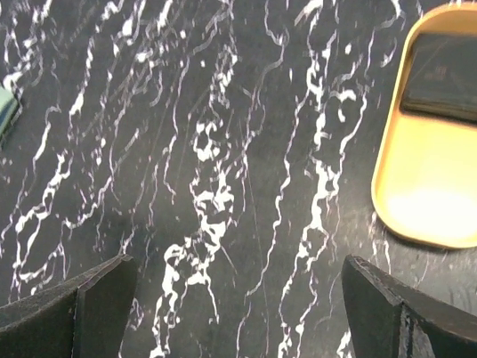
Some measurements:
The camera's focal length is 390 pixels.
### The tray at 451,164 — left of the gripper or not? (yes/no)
No

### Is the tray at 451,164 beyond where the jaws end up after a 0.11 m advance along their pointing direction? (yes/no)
Yes

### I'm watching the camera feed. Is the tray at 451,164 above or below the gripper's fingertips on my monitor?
Above

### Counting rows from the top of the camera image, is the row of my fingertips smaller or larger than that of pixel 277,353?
Smaller

